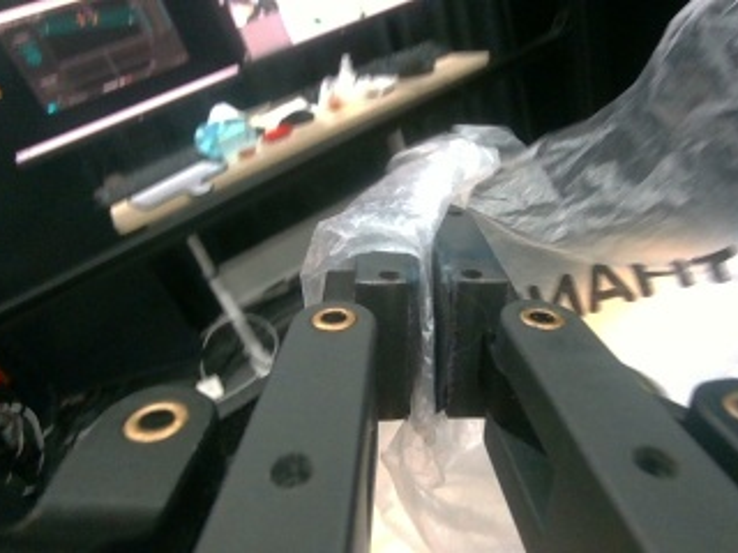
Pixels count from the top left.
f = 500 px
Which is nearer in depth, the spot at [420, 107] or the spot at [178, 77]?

spot at [420, 107]

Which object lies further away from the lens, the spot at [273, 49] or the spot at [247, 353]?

spot at [247, 353]

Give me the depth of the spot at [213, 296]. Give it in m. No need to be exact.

1.6

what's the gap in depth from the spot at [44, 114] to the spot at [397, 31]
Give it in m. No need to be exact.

0.3

